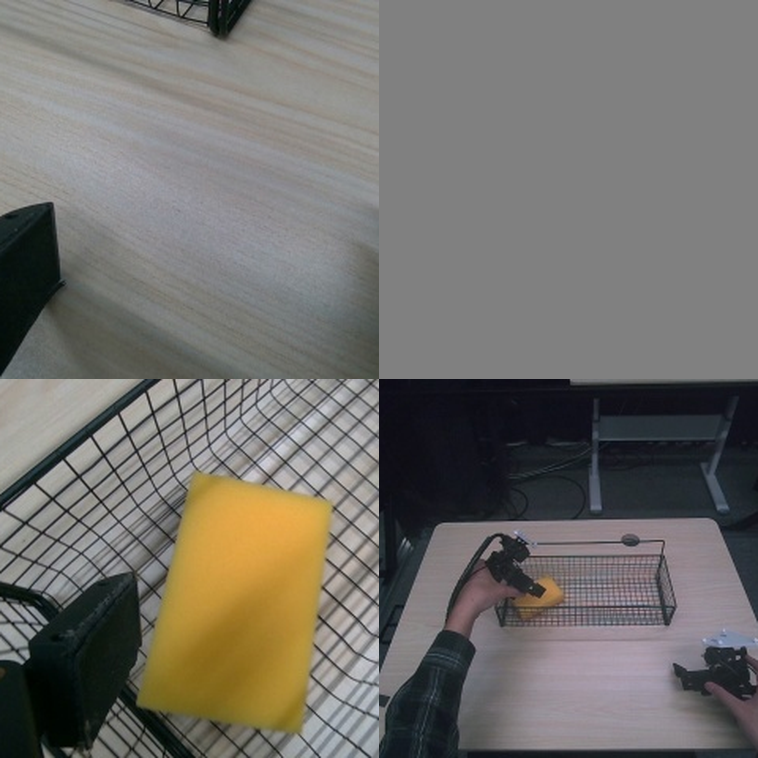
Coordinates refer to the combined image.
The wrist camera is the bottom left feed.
### Need the yellow rectangular foam sponge seen at (239, 605)'s length.
(a) 30 inches
(b) 16 inches
(c) 8 inches
(d) 4 inches
d

### Tell me the width of the yellow rectangular foam sponge seen at (239, 605) in the real world.
(a) 4 inches
(b) 3 inches
b

### Depth of the yellow rectangular foam sponge seen at (239, 605) from the viewer?
(a) 13 inches
(b) 3 inches
(c) 6 inches
(d) 1 inch
c

